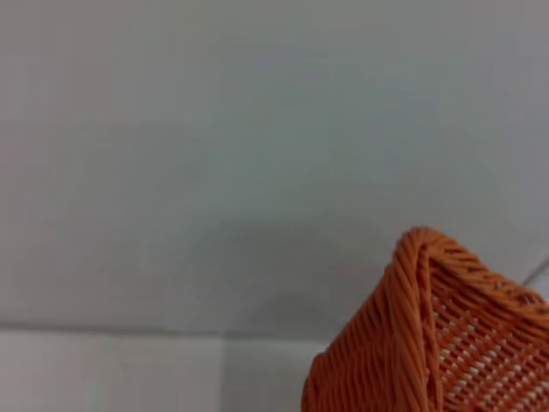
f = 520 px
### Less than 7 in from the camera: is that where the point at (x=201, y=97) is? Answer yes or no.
no

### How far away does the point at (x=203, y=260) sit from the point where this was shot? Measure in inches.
Approximately 13.1 in.

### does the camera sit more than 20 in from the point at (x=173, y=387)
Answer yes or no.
no

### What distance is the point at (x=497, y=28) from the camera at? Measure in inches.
I'd estimate 9.2 in.

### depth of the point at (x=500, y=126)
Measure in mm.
It's roughly 278 mm from the lens.

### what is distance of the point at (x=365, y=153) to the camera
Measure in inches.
About 11.1 in.

